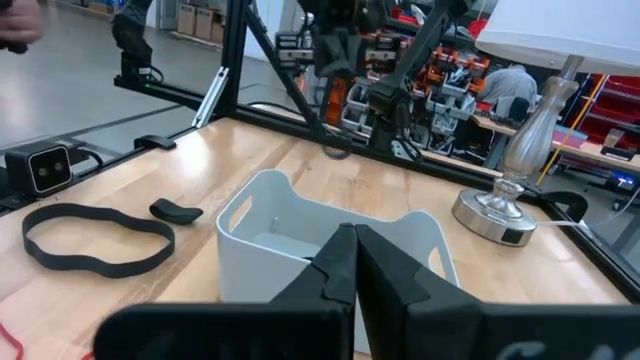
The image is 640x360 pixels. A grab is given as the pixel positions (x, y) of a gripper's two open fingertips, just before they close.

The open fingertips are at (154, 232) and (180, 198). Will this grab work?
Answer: No

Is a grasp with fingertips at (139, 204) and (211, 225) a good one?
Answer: Yes

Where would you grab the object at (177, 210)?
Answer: [[141, 208], [207, 223]]

